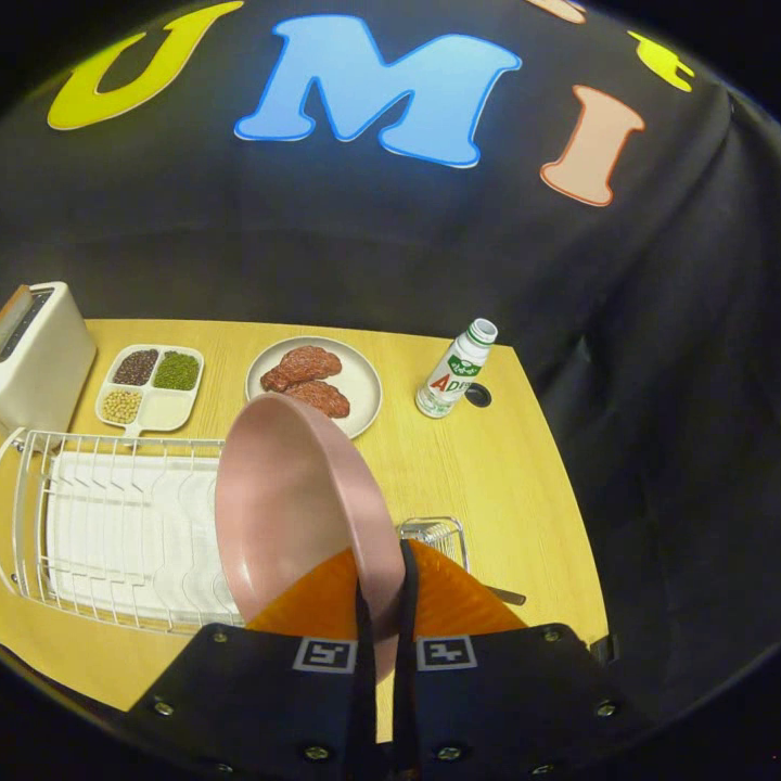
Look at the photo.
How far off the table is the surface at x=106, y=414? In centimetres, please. 1.5 cm
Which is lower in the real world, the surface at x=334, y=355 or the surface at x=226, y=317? the surface at x=226, y=317
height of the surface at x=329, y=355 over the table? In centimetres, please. 2.3 cm
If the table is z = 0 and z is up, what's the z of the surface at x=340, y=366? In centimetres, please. 1.7 cm
